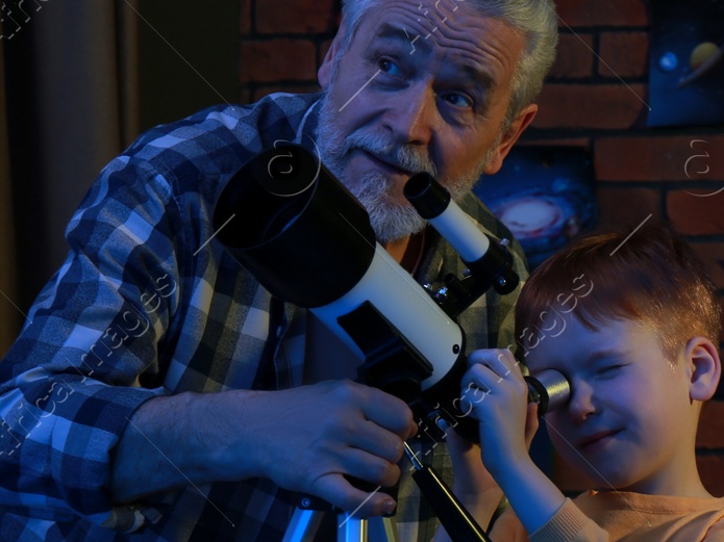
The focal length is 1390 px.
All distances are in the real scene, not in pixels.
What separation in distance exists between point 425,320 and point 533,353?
269 mm

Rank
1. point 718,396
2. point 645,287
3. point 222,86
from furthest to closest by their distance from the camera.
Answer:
1. point 222,86
2. point 718,396
3. point 645,287

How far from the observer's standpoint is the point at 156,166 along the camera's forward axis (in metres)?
1.33

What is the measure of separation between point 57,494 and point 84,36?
4.64 feet

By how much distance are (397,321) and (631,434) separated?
0.32m

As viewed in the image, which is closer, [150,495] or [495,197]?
[150,495]

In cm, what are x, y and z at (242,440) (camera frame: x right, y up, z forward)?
(-9, -12, 102)

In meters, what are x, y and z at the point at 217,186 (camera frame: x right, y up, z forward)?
(-0.14, 0.08, 1.35)

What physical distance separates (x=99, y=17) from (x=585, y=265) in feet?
4.53

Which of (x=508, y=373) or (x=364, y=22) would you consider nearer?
(x=508, y=373)

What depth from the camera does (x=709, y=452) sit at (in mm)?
2248

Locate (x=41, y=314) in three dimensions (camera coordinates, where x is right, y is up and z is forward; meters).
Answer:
(-0.28, -0.04, 1.26)

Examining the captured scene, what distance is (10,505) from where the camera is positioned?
120cm

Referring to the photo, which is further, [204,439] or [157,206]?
[157,206]

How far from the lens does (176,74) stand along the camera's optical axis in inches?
104

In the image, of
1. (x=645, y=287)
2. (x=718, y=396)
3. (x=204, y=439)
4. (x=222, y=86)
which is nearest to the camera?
(x=204, y=439)

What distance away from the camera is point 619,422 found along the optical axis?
121 centimetres

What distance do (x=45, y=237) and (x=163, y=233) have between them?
119cm

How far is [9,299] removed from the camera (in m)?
2.37

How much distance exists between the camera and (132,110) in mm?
2531

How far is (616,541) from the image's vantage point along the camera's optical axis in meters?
1.24

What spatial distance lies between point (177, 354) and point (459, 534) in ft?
1.39

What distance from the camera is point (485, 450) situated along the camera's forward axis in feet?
3.52
